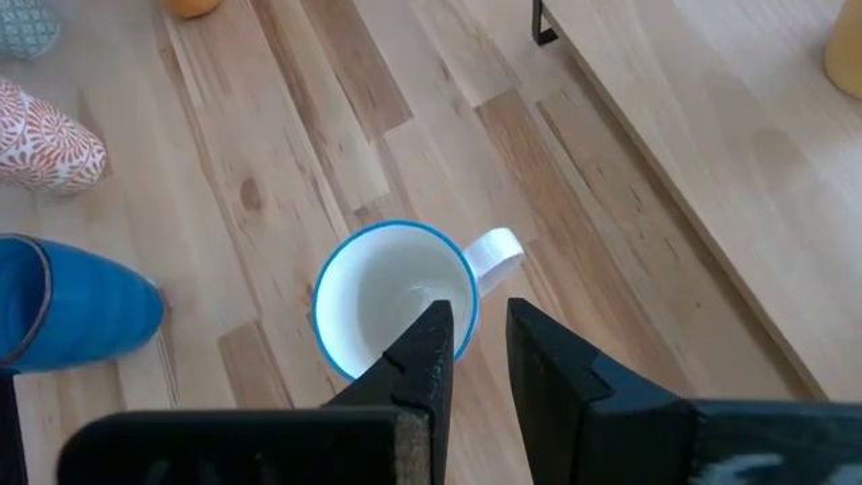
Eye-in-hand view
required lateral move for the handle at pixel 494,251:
right
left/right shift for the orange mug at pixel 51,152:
left: 32.9 centimeters
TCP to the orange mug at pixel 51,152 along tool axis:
26.1 centimeters
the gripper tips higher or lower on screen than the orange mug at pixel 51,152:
lower
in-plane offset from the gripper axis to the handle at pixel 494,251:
right: 1.8 centimeters, then down: 2.7 centimeters
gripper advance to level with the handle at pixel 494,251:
11.4 centimeters
